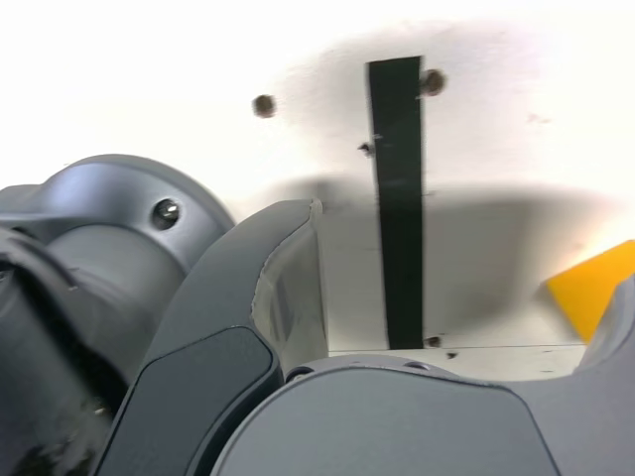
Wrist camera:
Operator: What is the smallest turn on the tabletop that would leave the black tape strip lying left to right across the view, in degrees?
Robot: 81
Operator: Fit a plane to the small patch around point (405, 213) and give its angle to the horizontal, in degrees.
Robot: 0
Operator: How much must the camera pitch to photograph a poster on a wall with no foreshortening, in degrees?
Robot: 57
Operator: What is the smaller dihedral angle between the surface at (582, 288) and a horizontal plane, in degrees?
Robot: 71
